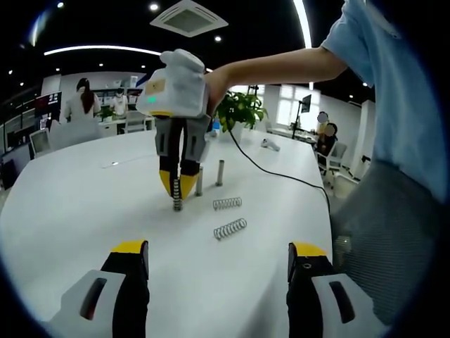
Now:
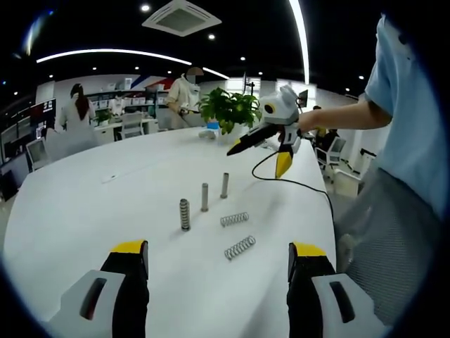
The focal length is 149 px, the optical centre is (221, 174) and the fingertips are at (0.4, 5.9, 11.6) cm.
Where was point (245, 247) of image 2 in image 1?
[236, 228]
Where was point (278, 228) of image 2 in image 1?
[273, 218]
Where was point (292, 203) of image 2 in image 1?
[288, 197]
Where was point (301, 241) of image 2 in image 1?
[301, 241]
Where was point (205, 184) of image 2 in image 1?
[200, 167]
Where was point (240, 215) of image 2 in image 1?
[233, 200]
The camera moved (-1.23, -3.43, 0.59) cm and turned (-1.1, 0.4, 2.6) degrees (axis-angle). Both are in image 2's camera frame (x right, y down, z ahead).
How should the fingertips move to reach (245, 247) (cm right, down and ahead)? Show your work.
In image 1: (236, 228)
Lens distortion: too large to triangulate
Estimated depth ≈ 20.6 cm
Right of the camera ≈ 3.7 cm
Down from the camera ≈ 11.0 cm
From the fingertips = (right, down, depth) - fingertips = (3.7, 11.0, 20.6) - (0.4, 5.9, 11.6) = (3.3, 5.1, 9.0) cm
Between the fingers? no
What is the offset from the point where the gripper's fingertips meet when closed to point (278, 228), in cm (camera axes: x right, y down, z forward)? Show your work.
In image 1: (273, 218)
Lens distortion: too large to triangulate
Estimated depth ≈ 24.9 cm
Right of the camera ≈ 10.7 cm
Down from the camera ≈ 9.9 cm
From the fingertips = (right, down, depth) - fingertips = (10.7, 9.9, 24.9) - (0.4, 5.9, 11.6) = (10.3, 4.0, 13.3) cm
Between the fingers? no
